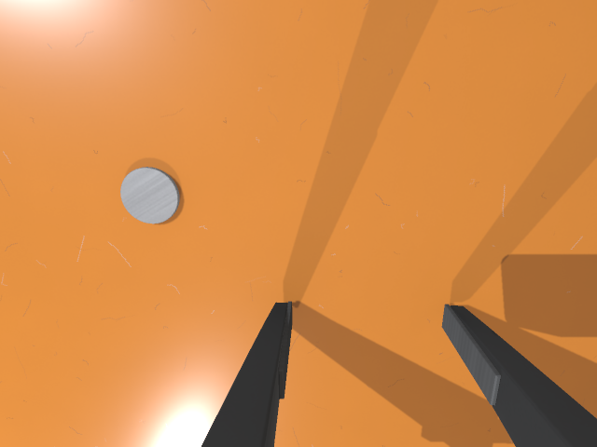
**camera to the coin at <149, 195> distance pls**
It's about 12.4 cm away.

**Where along the depth axis is the point at <419, 394>, counting from the camera?**
Maybe 15.0 cm.

**Give the depth of the point at <485, 415> relative to the camera.**
Somewhere near 15.3 cm.

